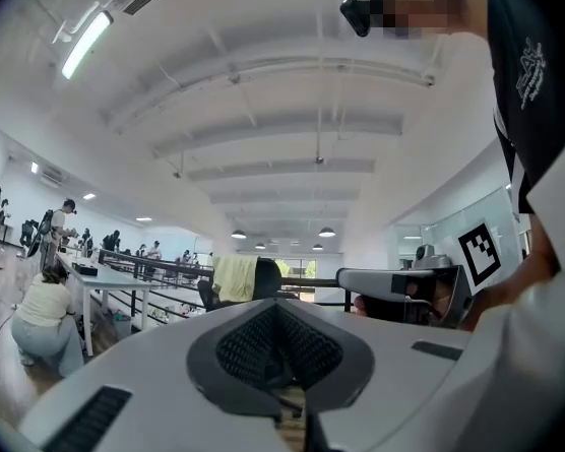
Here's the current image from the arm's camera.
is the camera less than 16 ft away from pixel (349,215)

No

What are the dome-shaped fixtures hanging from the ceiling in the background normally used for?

Lighting the room

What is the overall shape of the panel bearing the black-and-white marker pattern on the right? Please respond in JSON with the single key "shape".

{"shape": "square"}

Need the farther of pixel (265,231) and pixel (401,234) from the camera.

Pixel (265,231)

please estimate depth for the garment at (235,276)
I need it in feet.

Roughly 1.6 ft

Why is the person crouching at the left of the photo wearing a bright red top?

The crouching person's top is not bright red; it is a pale, whitish colour.

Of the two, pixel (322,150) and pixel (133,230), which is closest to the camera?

Pixel (322,150)

